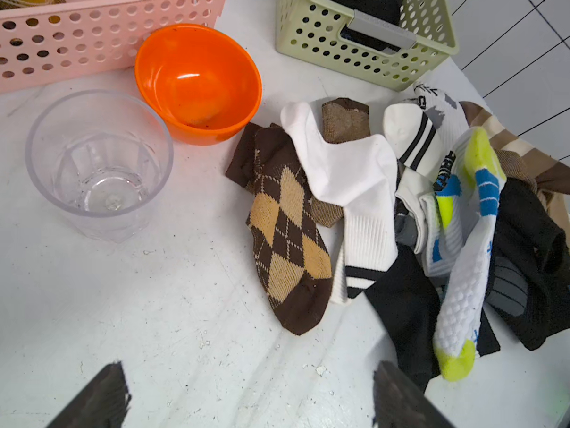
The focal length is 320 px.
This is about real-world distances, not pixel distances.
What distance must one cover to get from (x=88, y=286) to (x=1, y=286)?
5.7 centimetres

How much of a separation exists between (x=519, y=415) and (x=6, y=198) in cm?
50.8

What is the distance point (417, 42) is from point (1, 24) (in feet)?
1.275

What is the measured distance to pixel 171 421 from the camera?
8.94 inches

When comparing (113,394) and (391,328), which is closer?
(113,394)

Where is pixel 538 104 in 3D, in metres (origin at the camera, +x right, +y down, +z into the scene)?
(0.384, -0.162, 0.548)

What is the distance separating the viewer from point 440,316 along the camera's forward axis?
31.9 cm

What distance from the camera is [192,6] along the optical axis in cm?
27.1

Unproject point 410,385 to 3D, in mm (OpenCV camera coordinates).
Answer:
(31, 40, 89)

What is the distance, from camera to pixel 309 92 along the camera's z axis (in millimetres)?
387

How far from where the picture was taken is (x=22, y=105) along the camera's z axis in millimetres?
239

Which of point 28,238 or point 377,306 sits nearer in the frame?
point 28,238

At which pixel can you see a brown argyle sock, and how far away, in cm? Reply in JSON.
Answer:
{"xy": [289, 225], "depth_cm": 29.4}

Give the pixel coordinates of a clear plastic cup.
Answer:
(97, 161)

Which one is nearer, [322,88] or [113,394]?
[113,394]

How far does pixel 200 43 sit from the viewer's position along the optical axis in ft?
0.936

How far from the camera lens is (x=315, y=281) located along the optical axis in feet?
0.983

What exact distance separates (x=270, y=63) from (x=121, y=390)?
36.0cm

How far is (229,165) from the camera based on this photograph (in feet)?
0.998

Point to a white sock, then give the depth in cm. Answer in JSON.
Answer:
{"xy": [353, 186], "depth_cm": 30.5}
